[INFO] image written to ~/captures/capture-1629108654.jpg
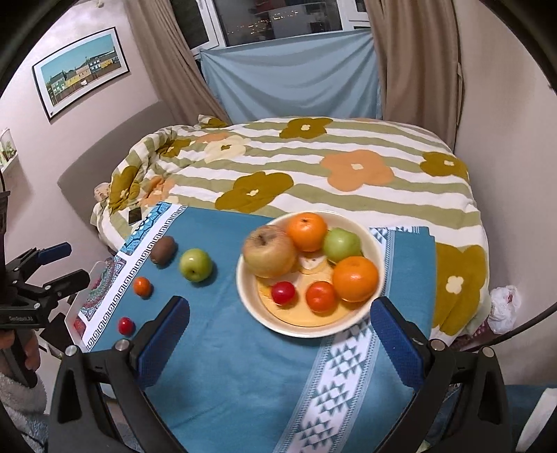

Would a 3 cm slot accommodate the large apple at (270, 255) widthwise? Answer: No.
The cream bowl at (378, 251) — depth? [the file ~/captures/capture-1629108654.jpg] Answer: ~27 cm.
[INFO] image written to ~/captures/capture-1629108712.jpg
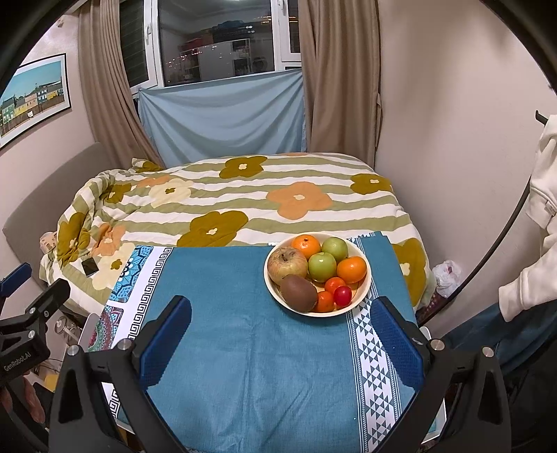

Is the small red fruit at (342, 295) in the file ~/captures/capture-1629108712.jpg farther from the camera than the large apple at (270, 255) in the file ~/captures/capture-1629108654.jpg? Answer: Yes.
